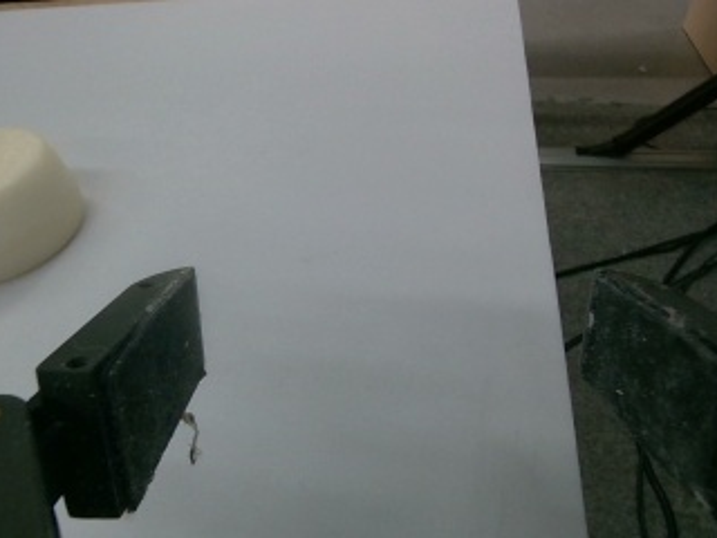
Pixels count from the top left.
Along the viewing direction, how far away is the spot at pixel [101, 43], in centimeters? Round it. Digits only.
37

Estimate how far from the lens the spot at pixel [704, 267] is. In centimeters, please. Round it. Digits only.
98

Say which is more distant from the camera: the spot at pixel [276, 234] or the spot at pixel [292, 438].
spot at pixel [276, 234]

